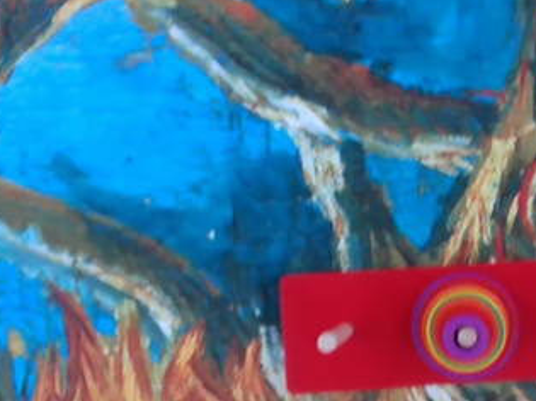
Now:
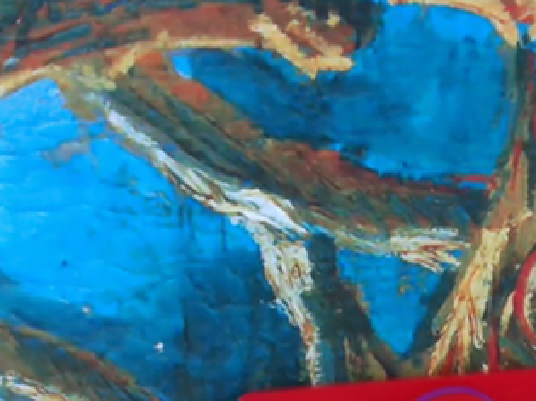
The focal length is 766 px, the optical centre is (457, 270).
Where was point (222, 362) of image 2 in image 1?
[264, 250]
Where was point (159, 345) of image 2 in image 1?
[211, 234]
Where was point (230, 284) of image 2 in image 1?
[273, 182]
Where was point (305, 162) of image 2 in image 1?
[339, 75]
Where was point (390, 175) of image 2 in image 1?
[413, 89]
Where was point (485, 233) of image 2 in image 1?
[495, 142]
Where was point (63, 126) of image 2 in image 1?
[131, 38]
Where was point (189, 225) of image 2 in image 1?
[238, 128]
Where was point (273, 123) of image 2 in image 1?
[312, 39]
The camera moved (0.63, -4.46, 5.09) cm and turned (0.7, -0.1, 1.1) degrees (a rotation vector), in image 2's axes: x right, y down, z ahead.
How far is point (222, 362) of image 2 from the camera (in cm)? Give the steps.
Same point in image 1: (264, 250)
Lens distortion: small
Corrected for the turn = (264, 250) rotated by (-0.7, 0.1, -1.1) degrees = (265, 263)
Parallax in y = 263 - 362 = -99 px
Pixels from centre = 263 - 270 = -7 px
Depth = (focal length × move down - pixels from centre × move ahead) / parallax = (766 × (-4.46) - (-7) × 5.09) / (-99) = (-3416.36 - (-35.63)) / (-99) = -3380.73 / (-99) = 34.1 cm
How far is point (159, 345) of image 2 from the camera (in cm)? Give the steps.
Same point in image 1: (211, 234)
Lens distortion: small
Corrected for the turn = (211, 234) rotated by (-0.7, 0.1, -1.1) degrees = (212, 248)
Parallax in y = 248 - 345 = -97 px
Pixels from centre = 248 - 270 = -22 px
Depth = (focal length × move down - pixels from centre × move ahead) / parallax = (766 × (-4.46) - (-22) × 5.09) / (-97) = (-3416.36 - (-111.98)) / (-97) = -3304.38 / (-97) = 34.1 cm
